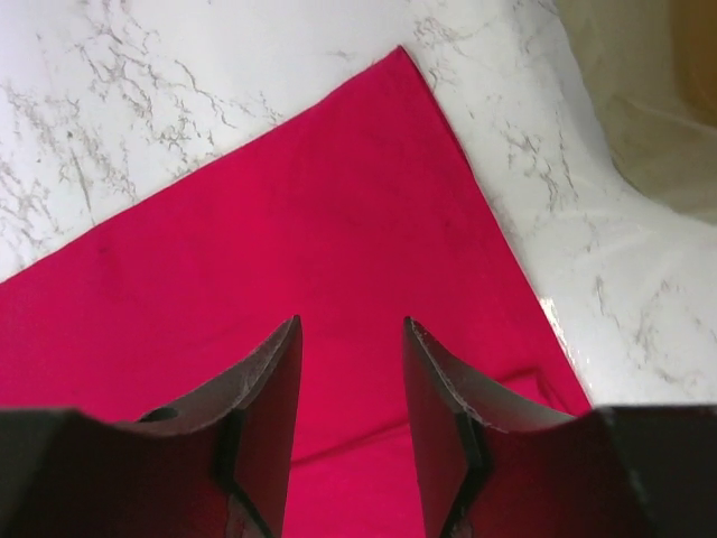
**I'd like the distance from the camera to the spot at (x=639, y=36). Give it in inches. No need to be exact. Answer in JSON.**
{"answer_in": 6}

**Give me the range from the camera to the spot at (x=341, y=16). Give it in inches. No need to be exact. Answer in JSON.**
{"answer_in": 11}

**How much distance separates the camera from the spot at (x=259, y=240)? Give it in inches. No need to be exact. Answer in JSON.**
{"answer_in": 11}

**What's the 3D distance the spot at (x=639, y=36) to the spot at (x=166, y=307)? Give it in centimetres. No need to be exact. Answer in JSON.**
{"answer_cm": 31}

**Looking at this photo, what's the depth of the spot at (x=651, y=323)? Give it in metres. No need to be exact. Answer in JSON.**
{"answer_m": 0.23}

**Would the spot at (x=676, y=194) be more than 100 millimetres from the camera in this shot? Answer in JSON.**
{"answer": true}

